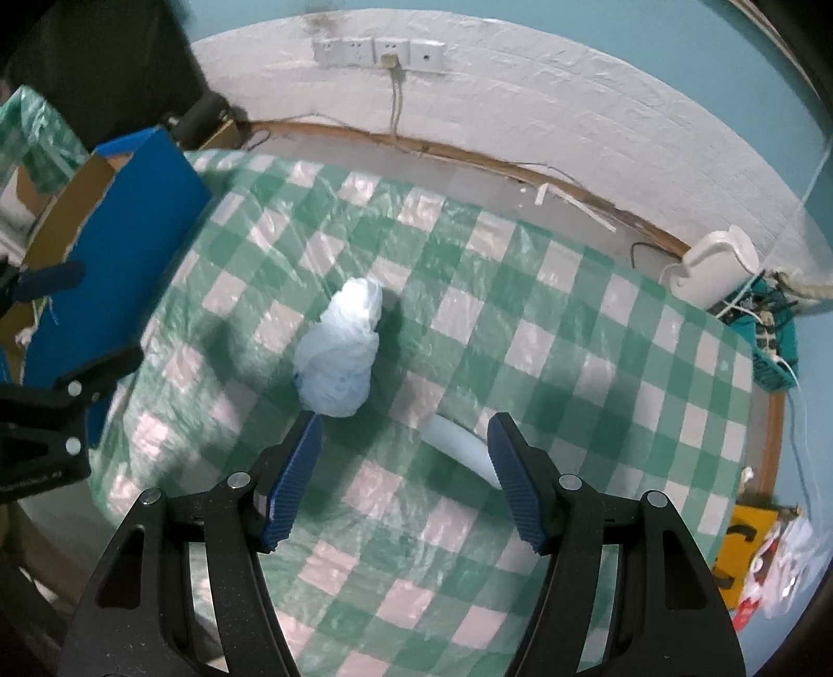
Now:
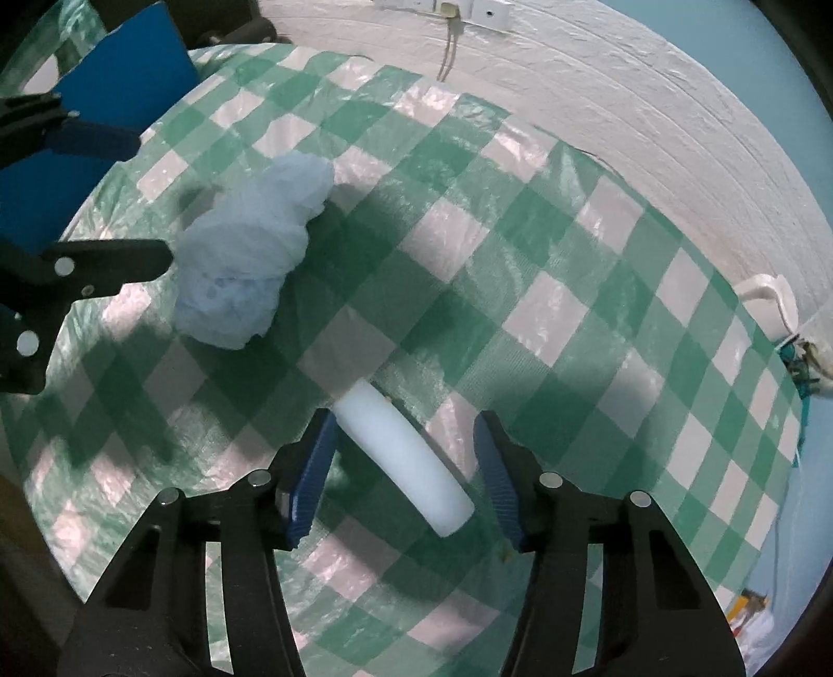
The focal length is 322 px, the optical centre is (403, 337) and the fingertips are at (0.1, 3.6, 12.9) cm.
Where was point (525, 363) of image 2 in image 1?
[522, 379]
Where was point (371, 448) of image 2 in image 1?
[449, 450]
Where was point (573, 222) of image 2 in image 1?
[536, 280]
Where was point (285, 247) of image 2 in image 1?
[371, 348]
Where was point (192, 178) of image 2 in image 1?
[256, 295]
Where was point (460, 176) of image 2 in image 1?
[457, 267]
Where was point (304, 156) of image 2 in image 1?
[359, 282]
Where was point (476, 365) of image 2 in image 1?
[494, 388]
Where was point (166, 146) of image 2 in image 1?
[216, 267]
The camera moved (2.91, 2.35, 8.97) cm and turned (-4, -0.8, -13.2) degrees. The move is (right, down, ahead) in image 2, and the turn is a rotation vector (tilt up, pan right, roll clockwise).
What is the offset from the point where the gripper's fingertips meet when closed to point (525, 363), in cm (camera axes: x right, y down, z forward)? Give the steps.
Match in image 1: (522, 379)
Lens distortion: too large to triangulate
Depth by eye ≈ 13.5 cm
Right of the camera ≈ 5.4 cm
Down from the camera ≈ 1.1 cm
Offset = (right, down, depth) − fingertips = (5.4, 1.1, 13.5) − (0.1, 3.6, 12.9) = (5.3, -2.5, 0.6) cm
Between the fingers? no
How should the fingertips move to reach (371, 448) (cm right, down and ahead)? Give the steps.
Match in image 1: (449, 450)
Lens distortion: small
Corrected for the turn = (449, 450) rotated by (4, 0.8, 13.2) degrees = (429, 433)
Disparity in x = 429 − 371 = 58 px
Pixels from centre = 429 − 403 = 26 px
Depth = (focal length × move right − pixels from centre × move ahead) / disparity = (322 × 2.91 − 26 × 8.97) / 58 = (937.02 − 233.22) / 58 = 703.8 / 58 = 12.1 cm
Right of the camera = (x − centre x) × depth / focal length = (371 − 403) × 12.1 / 322 = -1.2 cm
Down from the camera = (y − centre y) × depth / focal length = (448 − 337) × 12.1 / 322 = 4.2 cm
Offset = (right, down, depth) − fingertips = (-1.2, 4.2, 12.1) − (0.1, 3.6, 12.9) = (-1.3, 0.6, -0.8) cm
Between the fingers? yes
